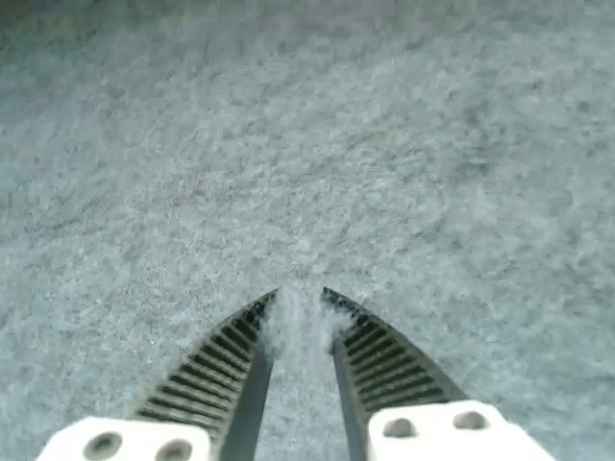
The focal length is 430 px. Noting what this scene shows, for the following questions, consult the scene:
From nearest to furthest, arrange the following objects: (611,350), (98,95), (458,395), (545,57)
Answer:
1. (458,395)
2. (611,350)
3. (545,57)
4. (98,95)

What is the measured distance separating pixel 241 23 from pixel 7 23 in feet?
0.610

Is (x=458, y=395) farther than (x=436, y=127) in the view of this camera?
No

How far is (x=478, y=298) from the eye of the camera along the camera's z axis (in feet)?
0.625

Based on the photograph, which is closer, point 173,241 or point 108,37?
point 173,241

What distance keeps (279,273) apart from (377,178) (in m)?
0.068

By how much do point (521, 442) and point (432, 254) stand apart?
0.135 metres

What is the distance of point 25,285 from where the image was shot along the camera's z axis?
0.236m

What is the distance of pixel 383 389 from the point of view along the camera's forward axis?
9.1cm

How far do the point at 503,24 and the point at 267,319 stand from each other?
0.703 feet

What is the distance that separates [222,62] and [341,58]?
7.2cm

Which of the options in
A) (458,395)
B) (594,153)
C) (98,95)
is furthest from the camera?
(98,95)

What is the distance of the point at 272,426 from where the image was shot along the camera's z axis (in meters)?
0.188

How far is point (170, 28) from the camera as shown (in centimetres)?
28.1

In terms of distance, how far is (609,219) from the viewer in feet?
0.628

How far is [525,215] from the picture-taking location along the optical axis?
0.199 metres

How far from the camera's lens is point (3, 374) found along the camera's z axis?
22.0 cm

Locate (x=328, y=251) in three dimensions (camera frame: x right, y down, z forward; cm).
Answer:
(1.0, 1.1, 21.0)

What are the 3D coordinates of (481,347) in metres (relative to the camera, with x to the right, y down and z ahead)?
(0.074, 0.050, 0.184)

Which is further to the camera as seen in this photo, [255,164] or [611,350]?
[255,164]

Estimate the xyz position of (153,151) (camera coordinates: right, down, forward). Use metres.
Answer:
(-0.089, -0.045, 0.250)

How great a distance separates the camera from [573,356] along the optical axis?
17.6 cm
